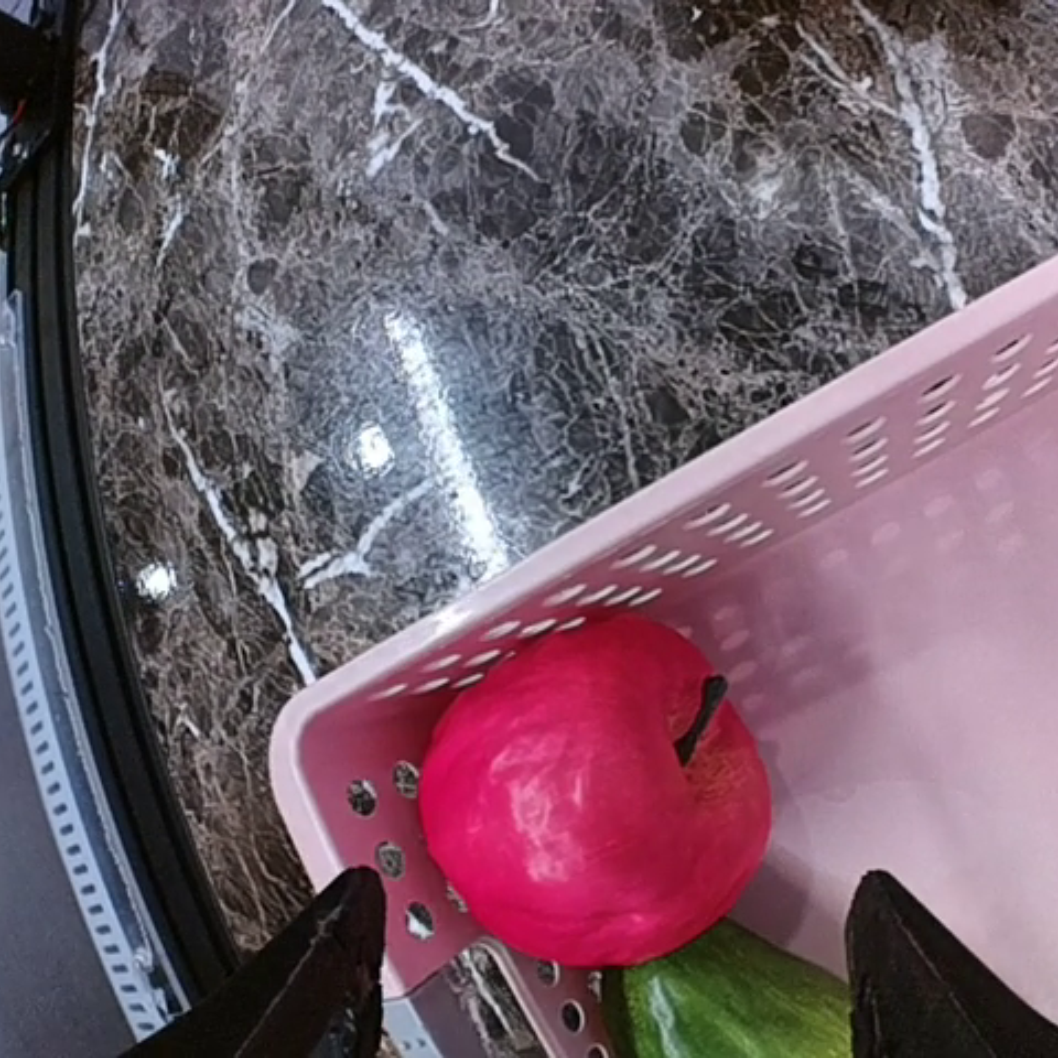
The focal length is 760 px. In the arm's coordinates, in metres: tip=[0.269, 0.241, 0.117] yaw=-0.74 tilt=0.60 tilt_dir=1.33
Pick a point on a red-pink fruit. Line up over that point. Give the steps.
Red-pink fruit: pixel (594, 787)
Where the gripper would land: (680, 833)
Gap right in the picture ≈ -0.013 m
Gap up in the picture ≈ 0.010 m
Picture right, in the arm's axes = (cos(yaw), sin(yaw)) = (cos(-0.74), sin(-0.74)) = (0.738, -0.674)
Picture up, in the arm's axes = (-sin(yaw), cos(yaw)) = (0.674, 0.738)
Move = gap right × picture right + gap up × picture up = -0.013 × (0.738, -0.674) + 0.010 × (0.674, 0.738) = (-0.003, 0.016) m
Goal = tip + move = (0.269, 0.241) + (-0.003, 0.016) = (0.266, 0.257) m
Distance to move = √((-0.003)² + 0.016²) = 0.016 m
Lined up before moving (within 0.02 m)? 0.016 < 0.02, so yes
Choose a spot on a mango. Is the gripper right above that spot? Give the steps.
Mango: pixel (737, 1001)
Where the gripper would land: (680, 833)
Gap right in the picture ≈ 0.008 m
Gap up in the picture ≈ -0.053 m
Picture right, in the arm's axes = (cos(yaw), sin(yaw)) = (cos(-0.74), sin(-0.74)) = (0.738, -0.674)
Picture up, in the arm's axes = (-sin(yaw), cos(yaw)) = (0.674, 0.738)
Move = gap right × picture right + gap up × picture up = 0.008 × (0.738, -0.674) + (-0.053) × (0.674, 0.738) = (-0.030, -0.045) m
Goal = tip + move = (0.269, 0.241) + (-0.030, -0.045) = (0.239, 0.196) m
Distance to move = √((-0.030)² + (-0.045)²) = 0.054 m
Lined up (within 0.02 m)? 0.054 ≥ 0.02, so no
